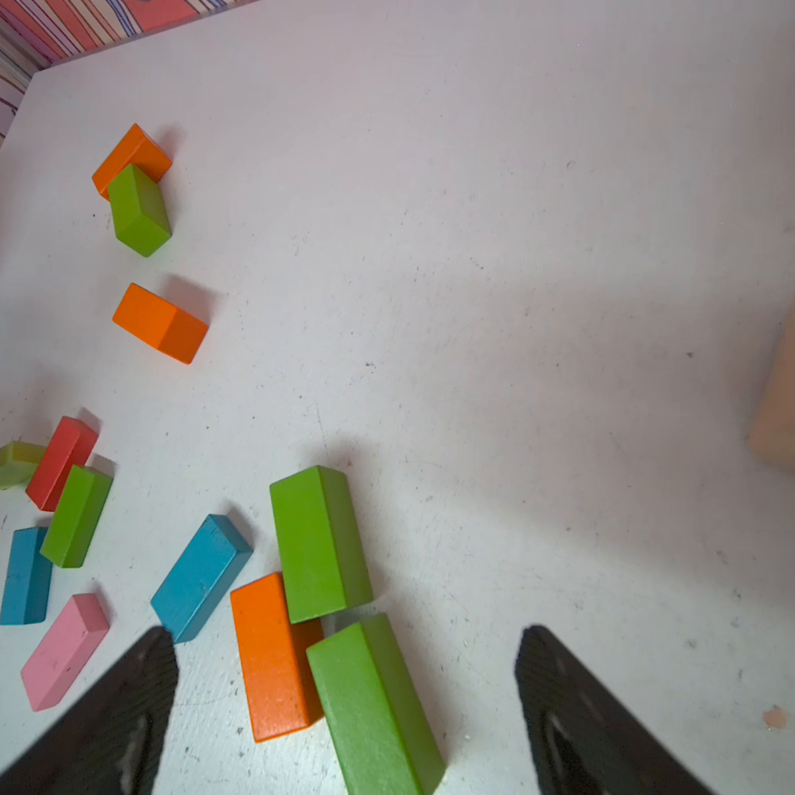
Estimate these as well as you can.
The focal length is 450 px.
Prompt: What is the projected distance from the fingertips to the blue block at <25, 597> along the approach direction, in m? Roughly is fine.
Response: 0.15 m more.

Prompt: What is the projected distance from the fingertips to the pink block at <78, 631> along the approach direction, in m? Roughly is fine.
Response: 0.12 m more.

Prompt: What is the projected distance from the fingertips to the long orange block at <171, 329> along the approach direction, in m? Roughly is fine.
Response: 0.21 m more.

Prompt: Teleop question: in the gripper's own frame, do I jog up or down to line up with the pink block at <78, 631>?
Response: For pointing at the pink block at <78, 631>, the required vertical shift in the gripper frame is down.

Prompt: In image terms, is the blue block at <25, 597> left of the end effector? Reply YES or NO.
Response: YES

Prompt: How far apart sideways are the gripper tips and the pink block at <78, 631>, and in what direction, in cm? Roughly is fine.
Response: It's 17 cm to the left.

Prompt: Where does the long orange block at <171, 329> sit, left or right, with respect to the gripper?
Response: Left, judging by the image.

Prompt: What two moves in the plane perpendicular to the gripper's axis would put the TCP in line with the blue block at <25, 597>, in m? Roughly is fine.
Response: It's 0.22 m to the left and 0.16 m down in the gripper's frame.

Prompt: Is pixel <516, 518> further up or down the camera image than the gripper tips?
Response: Pixel <516, 518> is further up in the camera image.

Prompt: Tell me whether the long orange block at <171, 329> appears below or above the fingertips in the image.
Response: The long orange block at <171, 329> appears above the fingertips in the image.

